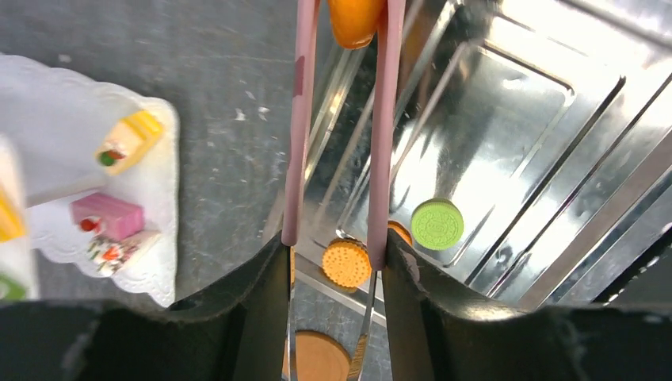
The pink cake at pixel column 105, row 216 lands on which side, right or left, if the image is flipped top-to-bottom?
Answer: Left.
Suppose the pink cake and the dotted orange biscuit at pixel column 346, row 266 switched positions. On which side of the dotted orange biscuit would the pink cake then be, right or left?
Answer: Right.
